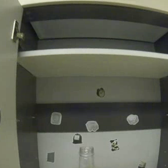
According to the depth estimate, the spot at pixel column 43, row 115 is 55.0 centimeters from the camera.
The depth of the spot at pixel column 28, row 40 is 44.6 centimeters.
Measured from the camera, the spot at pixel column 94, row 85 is 59.3 centimeters away.
